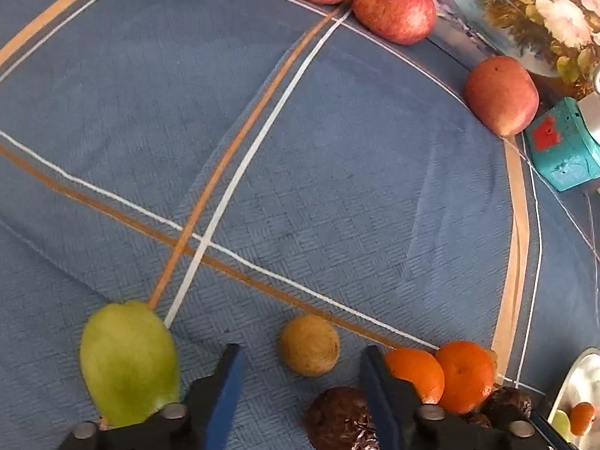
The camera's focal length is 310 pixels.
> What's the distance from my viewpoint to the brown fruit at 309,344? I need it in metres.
About 0.120 metres
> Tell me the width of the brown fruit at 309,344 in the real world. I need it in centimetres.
About 2.6 centimetres
